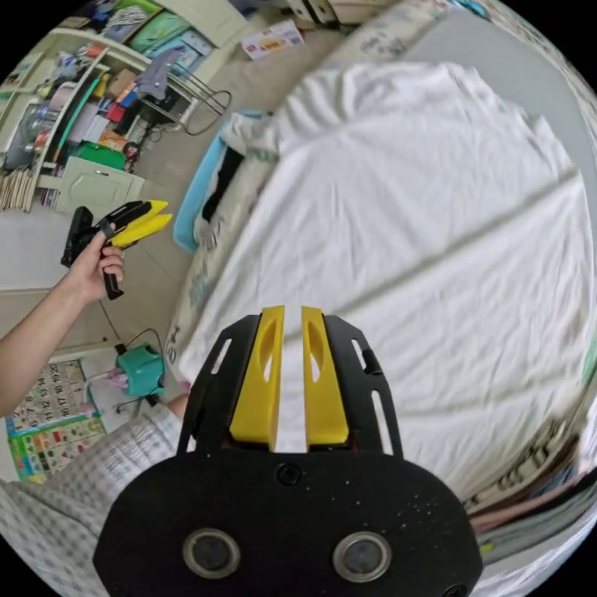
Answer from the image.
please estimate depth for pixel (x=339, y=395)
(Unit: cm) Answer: Roughly 6.9 cm.
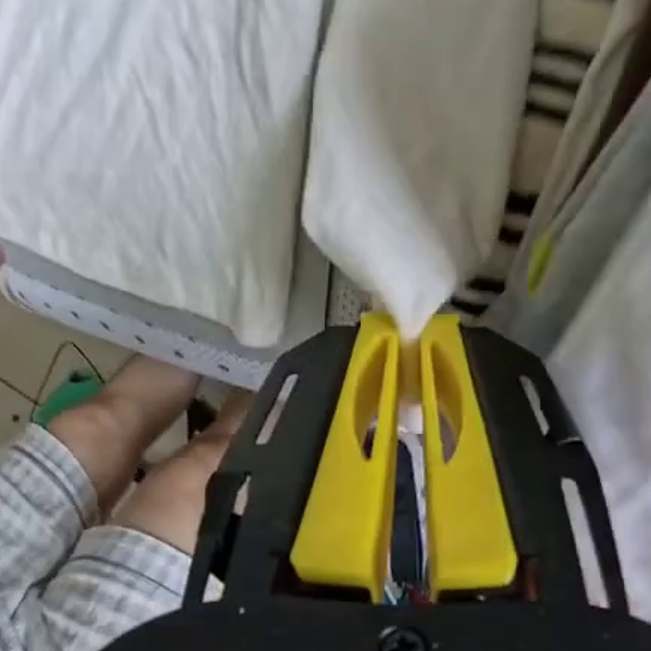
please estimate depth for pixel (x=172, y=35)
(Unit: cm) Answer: Roughly 22.8 cm.
